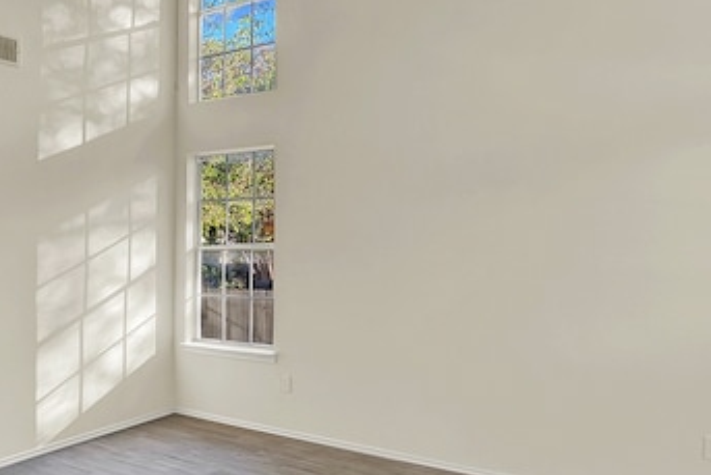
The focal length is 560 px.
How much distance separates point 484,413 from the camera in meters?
3.24

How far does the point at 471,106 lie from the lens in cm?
327

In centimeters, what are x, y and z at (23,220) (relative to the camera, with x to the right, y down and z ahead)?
(-207, -11, 377)

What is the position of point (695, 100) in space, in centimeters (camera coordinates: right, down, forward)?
(171, -69, 261)

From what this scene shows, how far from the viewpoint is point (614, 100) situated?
2.82 metres

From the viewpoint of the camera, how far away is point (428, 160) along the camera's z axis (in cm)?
342

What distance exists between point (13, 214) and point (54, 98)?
82 cm

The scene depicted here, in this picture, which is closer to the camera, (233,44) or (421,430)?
(421,430)

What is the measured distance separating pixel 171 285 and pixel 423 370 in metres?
2.30

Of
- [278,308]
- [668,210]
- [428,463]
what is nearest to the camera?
[668,210]

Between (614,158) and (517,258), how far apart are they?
0.76 meters

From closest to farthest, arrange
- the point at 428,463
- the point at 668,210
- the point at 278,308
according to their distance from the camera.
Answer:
1. the point at 668,210
2. the point at 428,463
3. the point at 278,308

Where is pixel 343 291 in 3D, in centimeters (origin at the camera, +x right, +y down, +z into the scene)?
(-6, 36, 377)

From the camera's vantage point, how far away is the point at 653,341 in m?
2.73

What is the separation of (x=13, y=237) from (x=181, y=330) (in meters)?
1.39

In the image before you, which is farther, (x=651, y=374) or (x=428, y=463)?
(x=428, y=463)

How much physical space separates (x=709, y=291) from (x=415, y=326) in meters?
1.66

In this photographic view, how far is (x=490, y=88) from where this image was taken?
3.20m

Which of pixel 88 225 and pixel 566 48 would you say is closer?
pixel 566 48

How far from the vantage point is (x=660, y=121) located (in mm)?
2700

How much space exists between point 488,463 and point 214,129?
3.09 metres

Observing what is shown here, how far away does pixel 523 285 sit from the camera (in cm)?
310

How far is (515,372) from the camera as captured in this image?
3.13 metres
